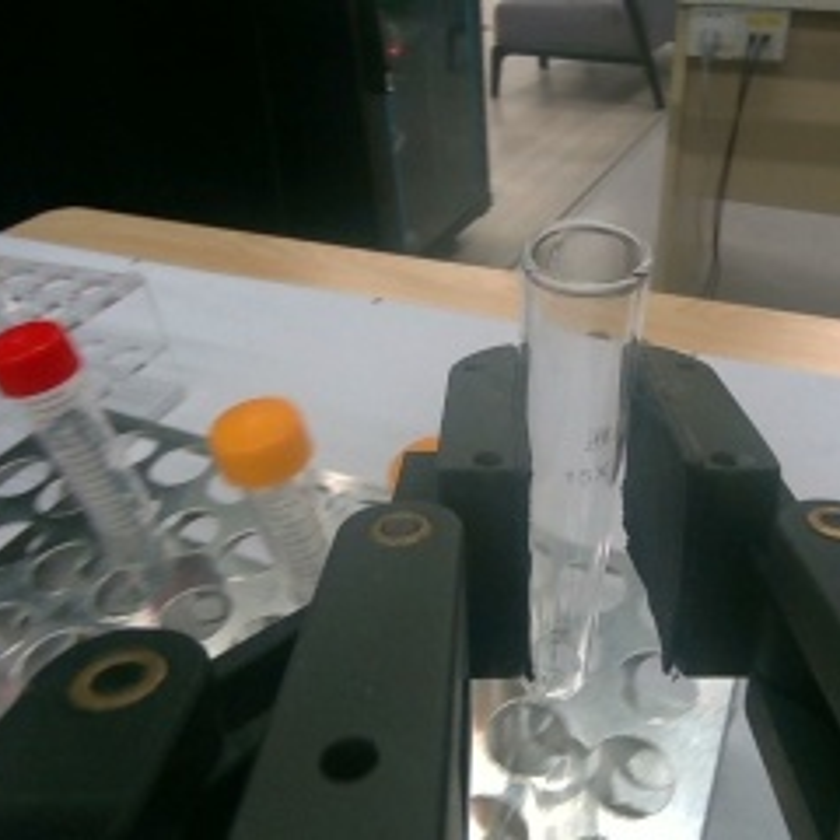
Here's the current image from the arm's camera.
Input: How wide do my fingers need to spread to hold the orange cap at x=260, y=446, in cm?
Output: 2.1 cm.
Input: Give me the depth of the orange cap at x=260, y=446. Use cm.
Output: 16.6 cm.
